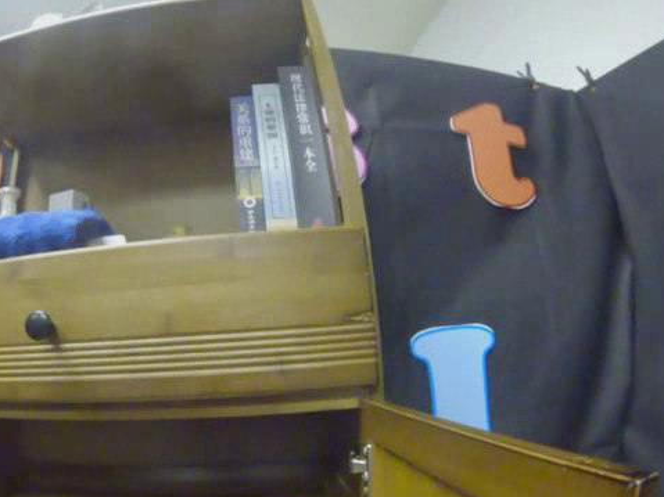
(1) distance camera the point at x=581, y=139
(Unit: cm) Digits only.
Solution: 89.6
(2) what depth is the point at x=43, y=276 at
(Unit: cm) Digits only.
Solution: 27.8
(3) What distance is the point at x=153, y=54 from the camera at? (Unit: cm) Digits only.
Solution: 53.7
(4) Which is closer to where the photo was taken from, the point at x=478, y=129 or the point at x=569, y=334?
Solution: point at x=569, y=334
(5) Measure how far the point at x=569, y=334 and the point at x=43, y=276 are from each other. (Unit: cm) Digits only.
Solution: 82.1
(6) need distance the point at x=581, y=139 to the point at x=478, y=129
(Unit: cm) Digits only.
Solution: 26.6
